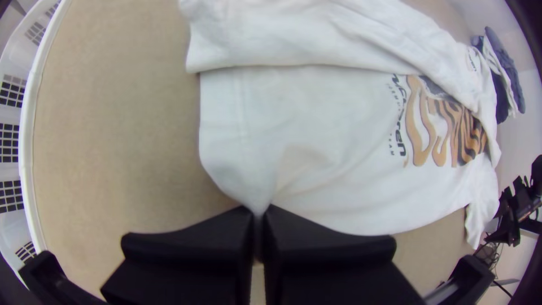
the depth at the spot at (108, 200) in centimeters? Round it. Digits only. 12
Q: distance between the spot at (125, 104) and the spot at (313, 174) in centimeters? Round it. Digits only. 15
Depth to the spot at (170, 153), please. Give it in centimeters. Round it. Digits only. 12
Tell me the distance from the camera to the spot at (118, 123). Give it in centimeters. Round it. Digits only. 12
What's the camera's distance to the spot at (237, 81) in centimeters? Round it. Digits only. 12
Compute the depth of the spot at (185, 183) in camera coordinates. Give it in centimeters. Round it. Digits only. 12
